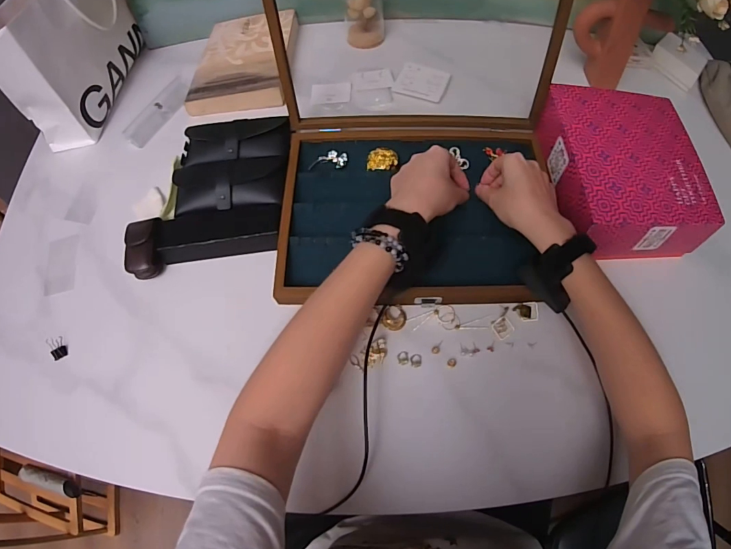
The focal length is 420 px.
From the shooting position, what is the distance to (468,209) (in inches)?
20.31

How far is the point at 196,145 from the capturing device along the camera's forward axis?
592 millimetres

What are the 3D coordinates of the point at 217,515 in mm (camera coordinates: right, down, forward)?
(-100, 166, 242)

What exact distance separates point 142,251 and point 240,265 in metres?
0.136

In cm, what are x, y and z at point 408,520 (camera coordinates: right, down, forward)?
(5.9, 33.6, 50.3)

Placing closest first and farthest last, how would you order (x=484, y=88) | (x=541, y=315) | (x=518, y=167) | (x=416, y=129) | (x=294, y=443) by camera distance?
(x=294, y=443) → (x=518, y=167) → (x=541, y=315) → (x=416, y=129) → (x=484, y=88)

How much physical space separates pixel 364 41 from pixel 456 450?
0.675 meters

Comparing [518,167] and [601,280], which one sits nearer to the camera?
[601,280]

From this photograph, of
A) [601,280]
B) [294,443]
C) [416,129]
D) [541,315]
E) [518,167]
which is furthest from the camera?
[416,129]

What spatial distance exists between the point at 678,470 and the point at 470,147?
47.5 centimetres

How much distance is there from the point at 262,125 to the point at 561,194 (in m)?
0.413

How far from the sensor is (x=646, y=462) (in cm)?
30.5

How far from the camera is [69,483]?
846mm

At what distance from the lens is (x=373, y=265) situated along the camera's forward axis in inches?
14.76

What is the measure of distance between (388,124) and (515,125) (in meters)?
0.187

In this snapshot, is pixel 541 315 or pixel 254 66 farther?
pixel 254 66

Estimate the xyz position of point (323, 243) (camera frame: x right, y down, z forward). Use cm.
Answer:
(-5.2, -3.8, 51.8)

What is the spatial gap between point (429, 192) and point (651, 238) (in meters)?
0.296

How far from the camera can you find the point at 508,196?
0.446 meters

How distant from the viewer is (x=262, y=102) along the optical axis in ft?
2.027

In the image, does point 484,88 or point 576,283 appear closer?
point 576,283

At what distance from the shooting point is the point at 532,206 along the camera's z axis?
1.371 ft

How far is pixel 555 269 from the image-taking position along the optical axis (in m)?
0.406
